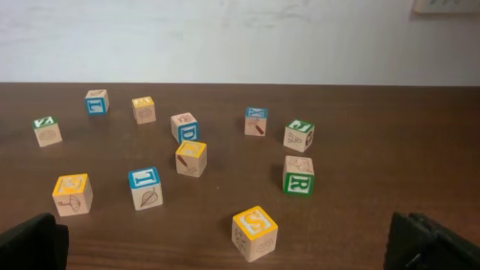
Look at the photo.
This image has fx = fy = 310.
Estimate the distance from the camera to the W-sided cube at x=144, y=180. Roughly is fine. 322 millimeters
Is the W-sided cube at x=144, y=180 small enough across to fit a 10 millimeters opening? No
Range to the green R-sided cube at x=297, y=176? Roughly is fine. 335 millimeters
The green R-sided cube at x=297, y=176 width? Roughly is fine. 33 millimeters
